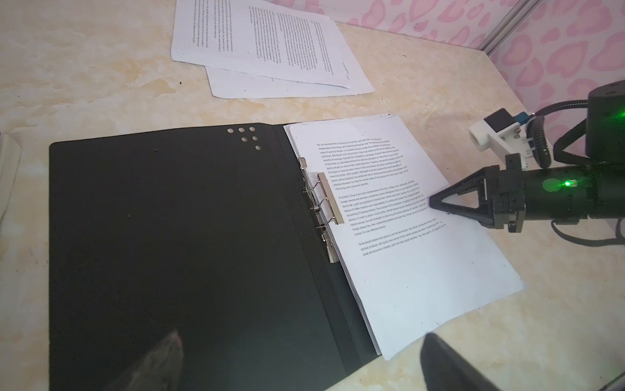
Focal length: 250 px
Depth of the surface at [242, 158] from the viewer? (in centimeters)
31.7 cm
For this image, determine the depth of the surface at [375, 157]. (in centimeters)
40.3 cm
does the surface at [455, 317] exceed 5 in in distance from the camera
yes
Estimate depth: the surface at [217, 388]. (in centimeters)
20.5 cm
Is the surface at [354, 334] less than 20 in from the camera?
yes
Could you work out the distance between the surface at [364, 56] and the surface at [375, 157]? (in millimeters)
252 mm
